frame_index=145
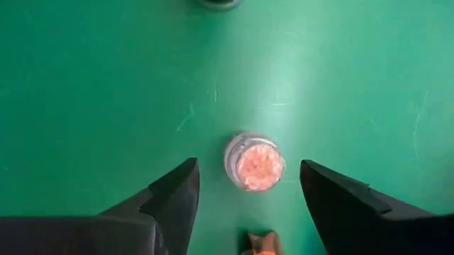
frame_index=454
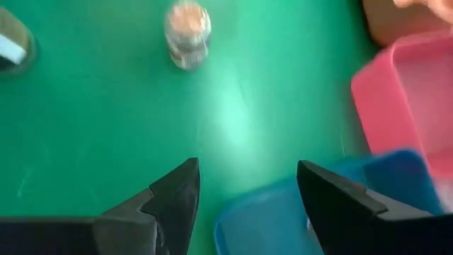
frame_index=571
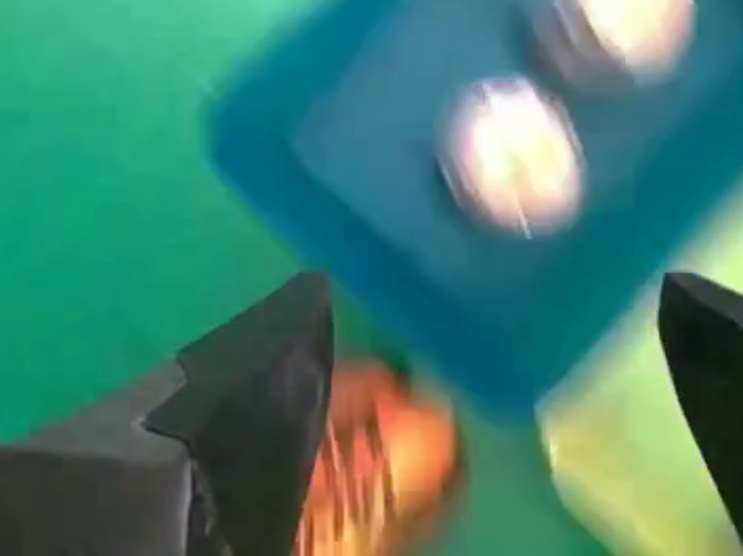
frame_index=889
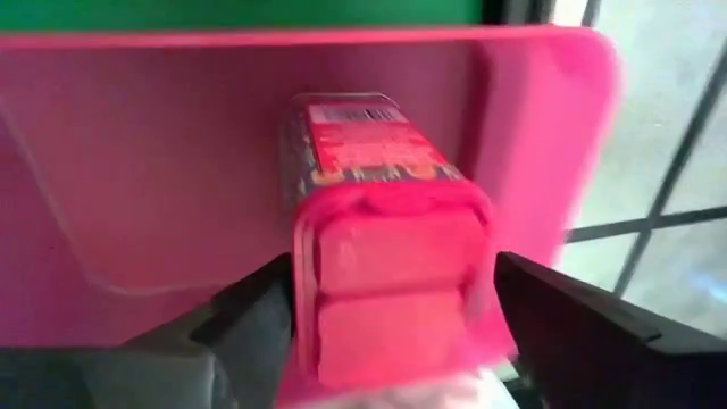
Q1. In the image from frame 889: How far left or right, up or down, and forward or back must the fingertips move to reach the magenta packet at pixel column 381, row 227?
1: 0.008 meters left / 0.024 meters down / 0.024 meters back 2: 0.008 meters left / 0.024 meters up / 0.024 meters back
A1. 2

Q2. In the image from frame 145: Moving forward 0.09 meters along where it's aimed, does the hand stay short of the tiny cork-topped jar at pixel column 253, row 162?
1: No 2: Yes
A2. 1

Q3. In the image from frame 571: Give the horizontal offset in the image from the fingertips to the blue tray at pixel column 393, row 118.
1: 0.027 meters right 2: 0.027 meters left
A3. 2

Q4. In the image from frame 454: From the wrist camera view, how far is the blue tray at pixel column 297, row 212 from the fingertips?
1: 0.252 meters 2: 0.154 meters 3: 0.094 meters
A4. 2

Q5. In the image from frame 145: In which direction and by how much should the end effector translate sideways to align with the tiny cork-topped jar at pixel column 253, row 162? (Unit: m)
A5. 0.006 meters right.

